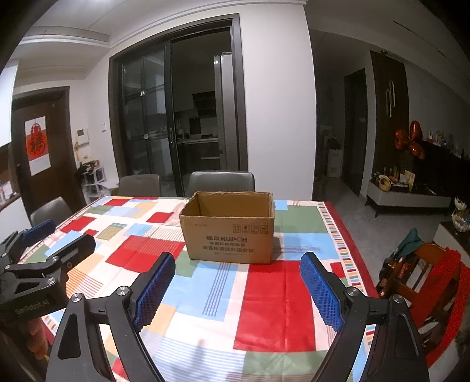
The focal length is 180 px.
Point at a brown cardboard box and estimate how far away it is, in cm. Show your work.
Position in the image: (227, 227)
Edges: (181, 226), (273, 227)
Span in the image = √((273 - 181)² + (227 - 226)²) = 92 px
Actual span ≈ 22.6 cm
Depth = focal length · actual span / span in the image = 180 · 22.6 / 92 = 44.2 cm
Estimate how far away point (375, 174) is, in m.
1.929
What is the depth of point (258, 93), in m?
1.272
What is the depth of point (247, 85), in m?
1.257
